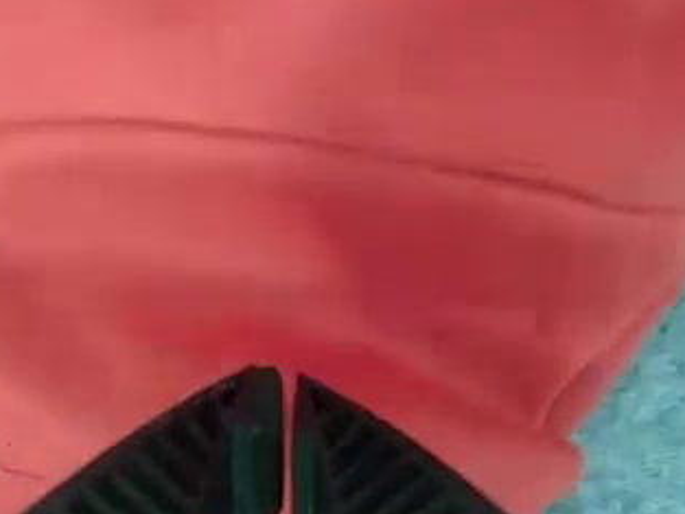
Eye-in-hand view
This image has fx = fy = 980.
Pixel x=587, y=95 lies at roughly 11.9 centimetres from the camera.
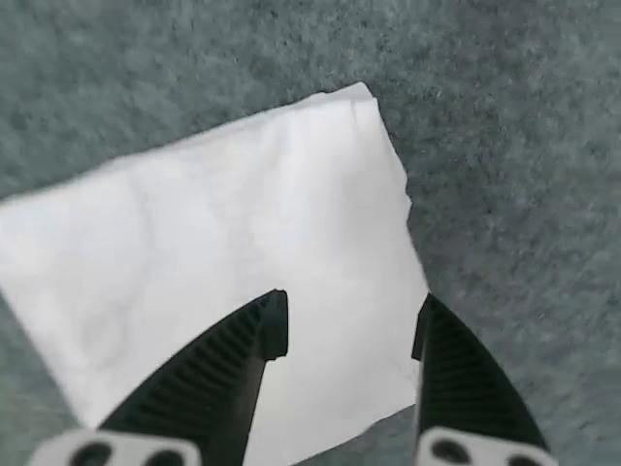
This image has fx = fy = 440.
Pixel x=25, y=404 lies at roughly 19.3 centimetres from the camera.
